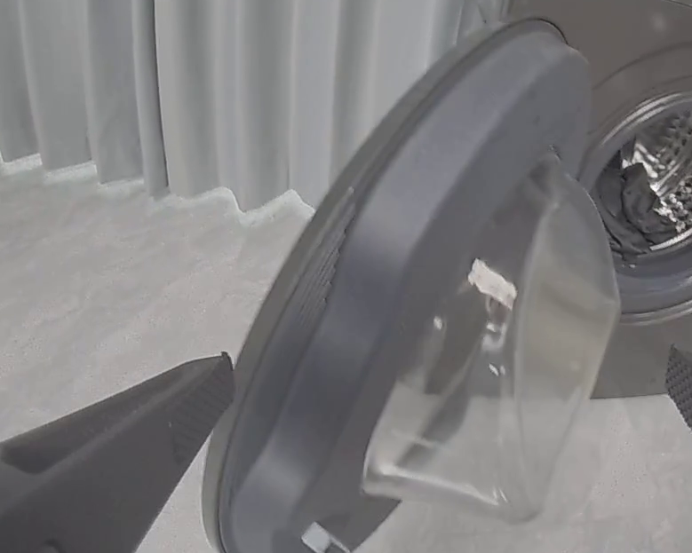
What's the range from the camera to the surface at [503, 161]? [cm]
20.3
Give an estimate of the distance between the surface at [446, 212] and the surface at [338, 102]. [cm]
90.1
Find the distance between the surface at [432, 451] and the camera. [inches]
10.5
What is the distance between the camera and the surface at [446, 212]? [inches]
7.0
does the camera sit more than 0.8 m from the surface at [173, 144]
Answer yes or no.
Yes
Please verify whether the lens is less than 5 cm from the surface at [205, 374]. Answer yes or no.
No
